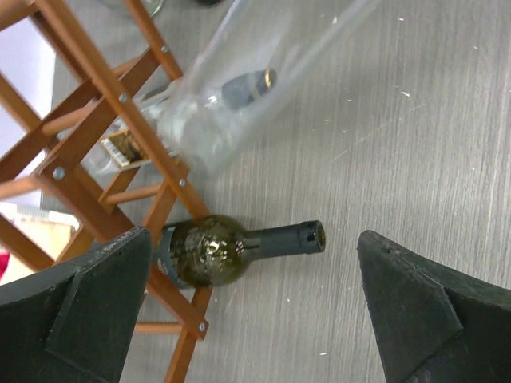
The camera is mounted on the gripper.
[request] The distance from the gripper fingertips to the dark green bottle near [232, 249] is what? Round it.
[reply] About 0.18 meters.
